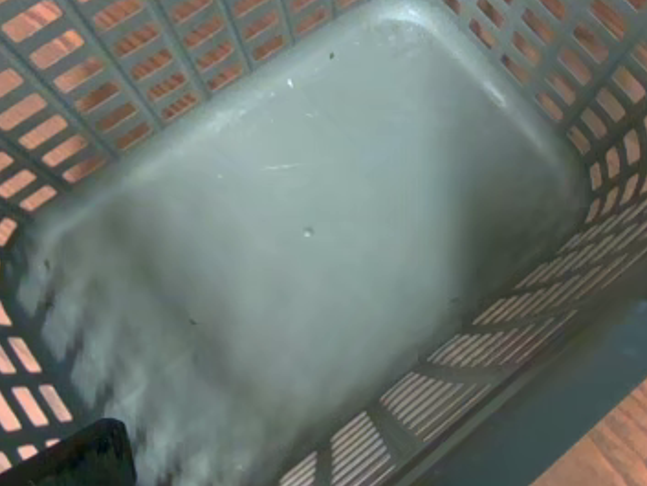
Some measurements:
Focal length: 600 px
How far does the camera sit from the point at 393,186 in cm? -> 41.2
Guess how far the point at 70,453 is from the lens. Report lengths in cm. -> 8.8
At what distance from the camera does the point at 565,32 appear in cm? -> 34.2
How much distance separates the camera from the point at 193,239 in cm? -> 41.1
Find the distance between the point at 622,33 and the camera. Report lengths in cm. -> 30.7
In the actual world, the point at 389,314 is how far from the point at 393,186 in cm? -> 8.9
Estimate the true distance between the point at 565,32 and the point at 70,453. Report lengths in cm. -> 34.8
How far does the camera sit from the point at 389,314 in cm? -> 39.1
